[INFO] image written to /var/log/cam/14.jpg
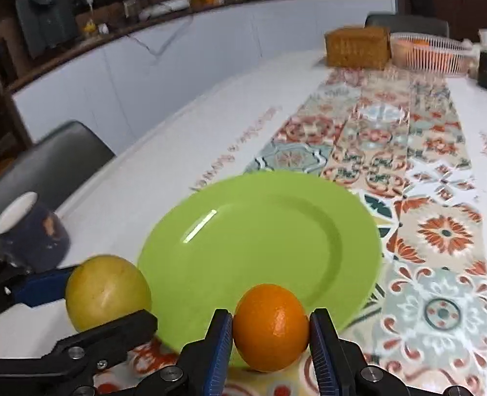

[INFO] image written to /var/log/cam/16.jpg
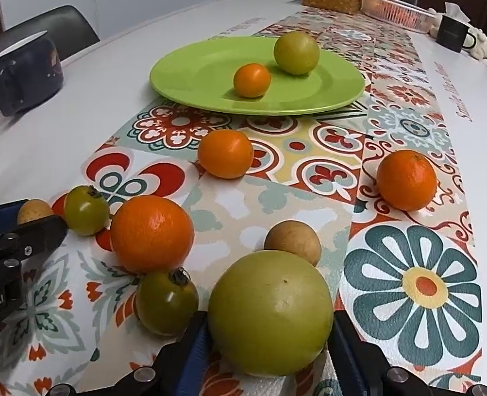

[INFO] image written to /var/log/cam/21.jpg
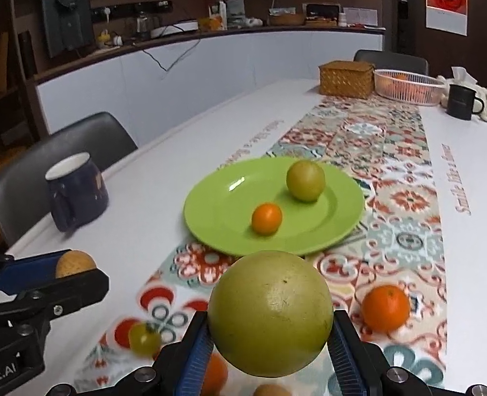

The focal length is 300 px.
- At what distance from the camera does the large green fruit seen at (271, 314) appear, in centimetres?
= 8.8
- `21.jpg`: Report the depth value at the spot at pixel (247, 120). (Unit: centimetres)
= 70.6
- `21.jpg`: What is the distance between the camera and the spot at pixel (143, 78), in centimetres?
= 118.2
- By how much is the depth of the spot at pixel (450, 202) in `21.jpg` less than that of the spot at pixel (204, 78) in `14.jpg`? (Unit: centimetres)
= 107.7
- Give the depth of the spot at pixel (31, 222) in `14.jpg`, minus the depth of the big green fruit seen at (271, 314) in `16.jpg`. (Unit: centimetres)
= 20.0
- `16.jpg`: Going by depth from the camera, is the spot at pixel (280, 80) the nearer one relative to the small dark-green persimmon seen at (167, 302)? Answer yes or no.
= No
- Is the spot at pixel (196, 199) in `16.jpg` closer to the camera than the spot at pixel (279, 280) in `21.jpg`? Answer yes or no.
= No
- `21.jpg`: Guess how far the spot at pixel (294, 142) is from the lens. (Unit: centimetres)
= 55.9
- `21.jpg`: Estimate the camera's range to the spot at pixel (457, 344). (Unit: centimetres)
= 17.7
